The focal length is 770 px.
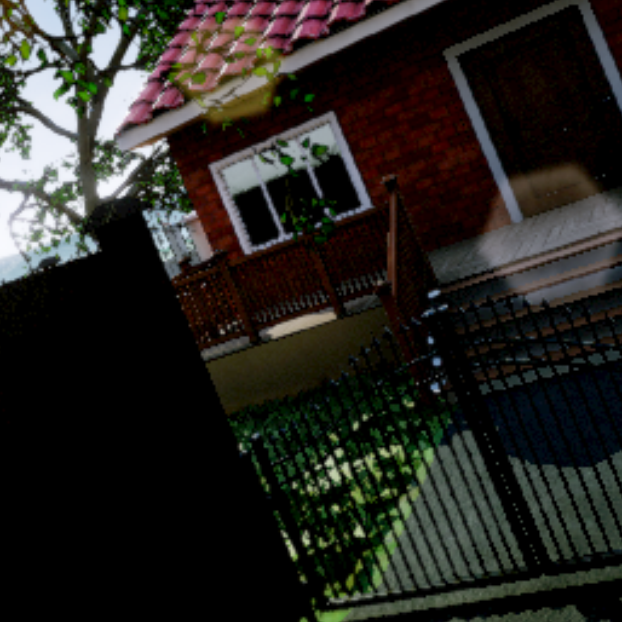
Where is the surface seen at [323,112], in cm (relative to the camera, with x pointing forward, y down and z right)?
(962, -257, 17)

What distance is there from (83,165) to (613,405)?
29.6m

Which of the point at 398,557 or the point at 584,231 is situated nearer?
the point at 398,557

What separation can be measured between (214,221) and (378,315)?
12.1ft

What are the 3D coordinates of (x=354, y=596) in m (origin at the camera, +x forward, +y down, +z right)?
(4.79, 1.52, 0.27)

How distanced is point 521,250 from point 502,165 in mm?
1826

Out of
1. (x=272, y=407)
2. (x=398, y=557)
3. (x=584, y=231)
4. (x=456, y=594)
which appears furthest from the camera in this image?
(x=272, y=407)

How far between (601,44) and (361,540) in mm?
5798

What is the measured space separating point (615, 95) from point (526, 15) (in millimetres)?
1352

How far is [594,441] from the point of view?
5.23 meters

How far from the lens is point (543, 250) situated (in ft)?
23.4

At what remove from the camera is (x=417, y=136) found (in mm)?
9237

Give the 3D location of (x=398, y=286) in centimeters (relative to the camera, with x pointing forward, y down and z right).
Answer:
(696, -27, 80)

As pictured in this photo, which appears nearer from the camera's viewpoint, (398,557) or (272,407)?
(398,557)

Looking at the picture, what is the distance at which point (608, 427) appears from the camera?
209 inches

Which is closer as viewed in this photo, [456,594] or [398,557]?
[456,594]

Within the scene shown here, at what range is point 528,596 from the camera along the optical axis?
4262 mm

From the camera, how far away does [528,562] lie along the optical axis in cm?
424

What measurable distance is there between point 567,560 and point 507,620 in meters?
0.42

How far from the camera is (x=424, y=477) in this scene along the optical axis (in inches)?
232

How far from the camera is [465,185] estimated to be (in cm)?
920

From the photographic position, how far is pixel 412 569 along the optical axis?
4.95m

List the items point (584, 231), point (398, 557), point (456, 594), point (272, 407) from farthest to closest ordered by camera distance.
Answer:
point (272, 407)
point (584, 231)
point (398, 557)
point (456, 594)
